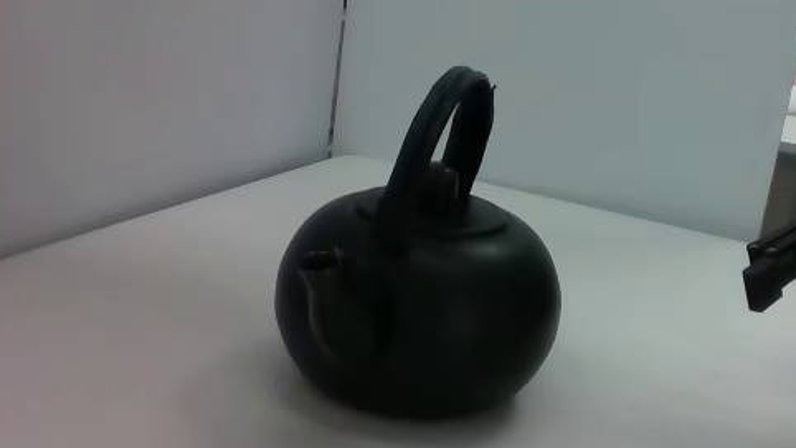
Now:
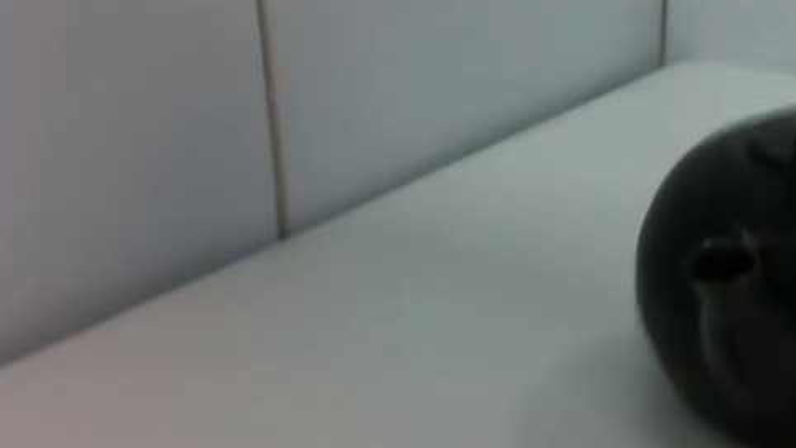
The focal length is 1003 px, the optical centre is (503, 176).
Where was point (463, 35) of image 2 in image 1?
[158, 114]
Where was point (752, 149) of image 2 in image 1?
[357, 207]
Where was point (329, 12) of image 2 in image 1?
[46, 84]
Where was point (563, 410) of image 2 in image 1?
[215, 387]
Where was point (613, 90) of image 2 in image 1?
[286, 173]
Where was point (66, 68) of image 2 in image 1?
out of view
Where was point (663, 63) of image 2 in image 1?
[330, 155]
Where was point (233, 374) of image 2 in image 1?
out of view
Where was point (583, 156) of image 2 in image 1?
[253, 221]
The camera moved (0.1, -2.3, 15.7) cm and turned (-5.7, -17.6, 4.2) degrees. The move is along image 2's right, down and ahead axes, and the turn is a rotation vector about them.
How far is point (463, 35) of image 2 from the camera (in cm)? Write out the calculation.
Match in image 1: (158, 114)
Lens distortion: small
Corrected for the turn = (158, 114) rotated by (5.7, 17.6, -4.2) degrees = (470, 32)
Parallax in x = 470 - 463 = 7 px, too small to triangulate
Depth by eye ≈ 56.0 cm
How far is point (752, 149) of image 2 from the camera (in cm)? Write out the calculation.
Match in image 1: (357, 207)
Lens distortion: small
Corrected for the turn = (357, 207) rotated by (5.7, 17.6, -4.2) degrees = (667, 106)
Parallax in x = 667 - 752 = -85 px
Pixels from centre = 667 - 503 = 164 px
Depth = (focal length × move right - pixels from centre × move ahead) / parallax = (1003 × 0.1 - 164 × 15.7) / (-85) = (100.3 - 2574.8) / (-85) = -2474.5 / (-85) = 29.1 cm
